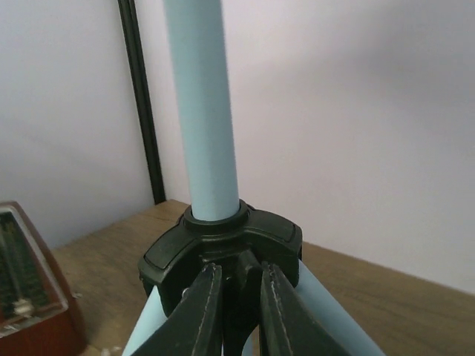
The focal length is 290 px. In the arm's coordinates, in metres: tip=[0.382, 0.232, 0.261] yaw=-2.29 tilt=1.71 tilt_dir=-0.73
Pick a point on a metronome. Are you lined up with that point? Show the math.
Metronome: pixel (41, 322)
Going straight down, the gripper lands at: (240, 282)
Offset right in the picture ≈ -0.244 m
Offset up in the picture ≈ 0.186 m (measured parallel to the ground, though from here the point appears below the landing spot)
Picture right, in the arm's axes = (cos(yaw), sin(yaw)) = (cos(-2.29), sin(-2.29)) = (-0.659, -0.752)
Picture up, in the arm's axes = (-sin(yaw), cos(yaw)) = (0.752, -0.659)
Move = offset right × picture right + offset up × picture up = -0.244 × (-0.659, -0.752) + 0.186 × (0.752, -0.659) = (0.301, 0.061) m
Target = tip + move = (0.382, 0.232) + (0.301, 0.061) = (0.683, 0.293) m
Distance to move = √(0.301² + 0.061²) = 0.307 m
Lined up (within 0.02 m)? 0.307 ≥ 0.02, so no
